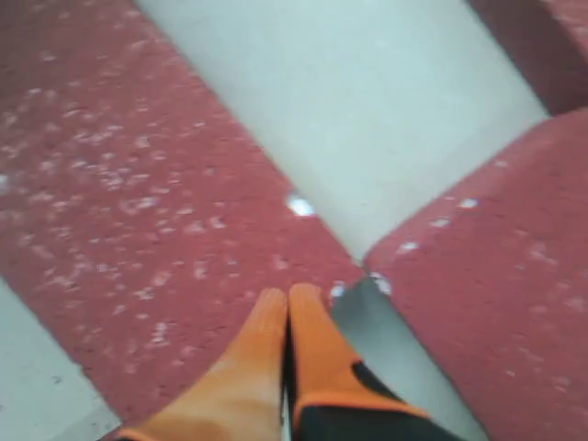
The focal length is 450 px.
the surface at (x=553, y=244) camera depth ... 181 millimetres
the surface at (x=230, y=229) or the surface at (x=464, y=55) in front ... the surface at (x=230, y=229)
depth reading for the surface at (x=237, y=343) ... 87 millimetres
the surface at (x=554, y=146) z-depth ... 179 millimetres
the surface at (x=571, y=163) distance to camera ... 178 millimetres
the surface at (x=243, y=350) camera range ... 84 millimetres
